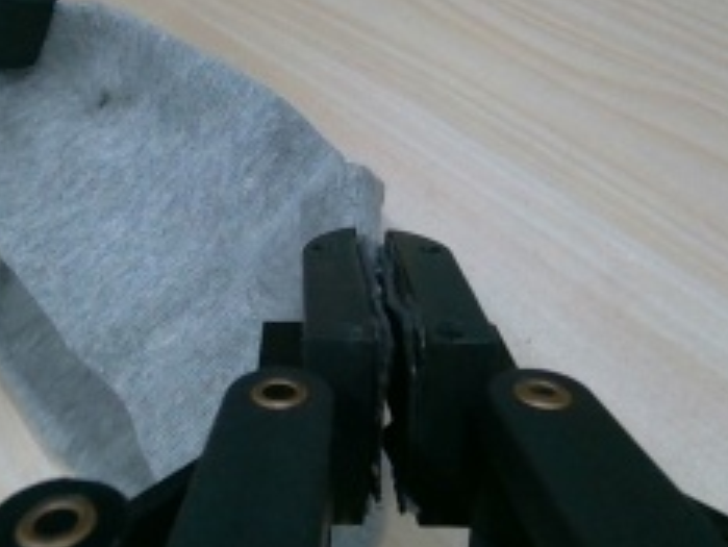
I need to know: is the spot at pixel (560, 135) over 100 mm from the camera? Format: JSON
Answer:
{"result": true}
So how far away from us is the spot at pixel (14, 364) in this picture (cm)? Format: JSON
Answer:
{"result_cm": 20.1}
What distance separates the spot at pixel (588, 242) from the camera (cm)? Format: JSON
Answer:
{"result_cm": 20.9}
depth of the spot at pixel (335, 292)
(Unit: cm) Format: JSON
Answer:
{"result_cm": 8.4}
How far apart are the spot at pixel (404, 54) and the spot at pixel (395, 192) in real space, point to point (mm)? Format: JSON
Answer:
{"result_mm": 64}
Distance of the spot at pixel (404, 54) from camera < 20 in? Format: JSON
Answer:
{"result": true}
